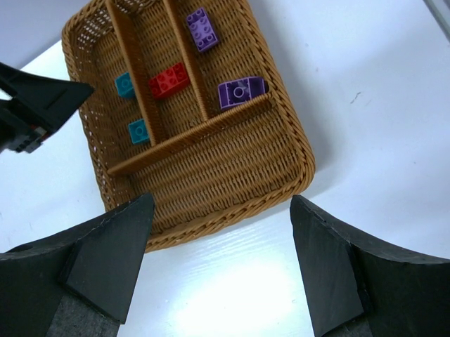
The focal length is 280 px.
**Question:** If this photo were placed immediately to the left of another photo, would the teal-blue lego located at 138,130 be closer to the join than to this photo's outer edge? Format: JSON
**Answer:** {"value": "no"}

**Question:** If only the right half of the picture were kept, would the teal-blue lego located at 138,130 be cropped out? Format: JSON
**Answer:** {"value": "yes"}

